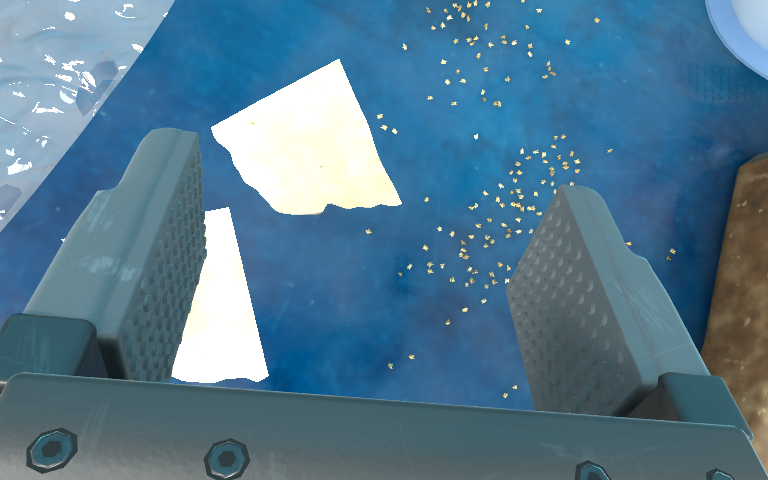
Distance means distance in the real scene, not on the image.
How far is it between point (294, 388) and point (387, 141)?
0.351 feet

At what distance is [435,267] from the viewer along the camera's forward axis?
0.23 metres

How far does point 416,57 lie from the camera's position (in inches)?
9.14

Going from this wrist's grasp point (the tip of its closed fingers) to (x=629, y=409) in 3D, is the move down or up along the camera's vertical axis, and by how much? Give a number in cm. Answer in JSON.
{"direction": "down", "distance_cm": 3.4}

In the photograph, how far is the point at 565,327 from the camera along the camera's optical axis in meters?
0.11

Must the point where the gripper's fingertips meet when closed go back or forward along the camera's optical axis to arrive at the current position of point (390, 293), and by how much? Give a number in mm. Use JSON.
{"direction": "forward", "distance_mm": 89}

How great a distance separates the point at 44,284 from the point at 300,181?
144mm

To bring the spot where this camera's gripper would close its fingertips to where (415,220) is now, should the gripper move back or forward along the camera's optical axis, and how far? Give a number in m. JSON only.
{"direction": "forward", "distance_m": 0.094}

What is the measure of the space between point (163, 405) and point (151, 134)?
0.213 feet

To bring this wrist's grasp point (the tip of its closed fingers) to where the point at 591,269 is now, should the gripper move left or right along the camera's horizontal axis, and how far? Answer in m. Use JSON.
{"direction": "right", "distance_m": 0.043}

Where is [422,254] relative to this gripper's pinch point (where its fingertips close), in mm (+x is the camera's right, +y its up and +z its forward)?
(18, -11, 93)

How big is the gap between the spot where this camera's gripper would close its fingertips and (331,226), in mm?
90

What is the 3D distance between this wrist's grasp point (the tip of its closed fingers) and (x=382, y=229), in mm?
91

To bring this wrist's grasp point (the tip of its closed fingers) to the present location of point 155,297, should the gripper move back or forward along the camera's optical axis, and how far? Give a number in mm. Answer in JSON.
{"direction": "back", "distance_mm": 40}

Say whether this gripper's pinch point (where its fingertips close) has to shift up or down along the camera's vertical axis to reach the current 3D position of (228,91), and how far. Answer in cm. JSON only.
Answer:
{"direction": "up", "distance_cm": 5.5}

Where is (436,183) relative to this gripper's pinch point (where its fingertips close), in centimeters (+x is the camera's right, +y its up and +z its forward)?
(2.5, 1.9, 9.7)

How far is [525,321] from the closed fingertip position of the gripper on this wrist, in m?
0.04

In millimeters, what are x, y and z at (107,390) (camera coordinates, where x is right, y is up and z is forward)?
(-32, -17, 62)

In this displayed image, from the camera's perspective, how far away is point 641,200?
0.798 feet

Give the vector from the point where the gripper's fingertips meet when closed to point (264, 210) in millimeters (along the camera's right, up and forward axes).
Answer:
(-45, 7, 84)
